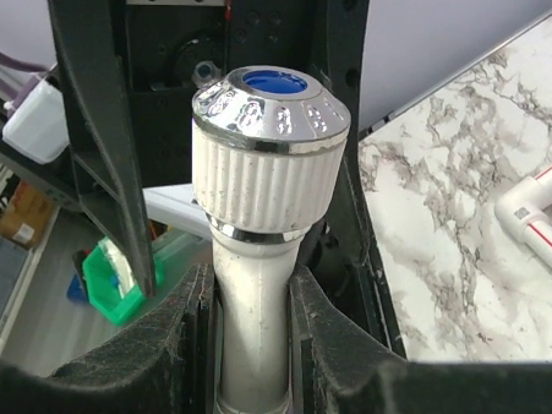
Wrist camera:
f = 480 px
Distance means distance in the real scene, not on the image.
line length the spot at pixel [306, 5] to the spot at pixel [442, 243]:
37.2 cm
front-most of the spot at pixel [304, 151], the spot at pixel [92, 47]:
the spot at pixel [304, 151]
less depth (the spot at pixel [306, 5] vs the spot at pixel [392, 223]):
the spot at pixel [306, 5]
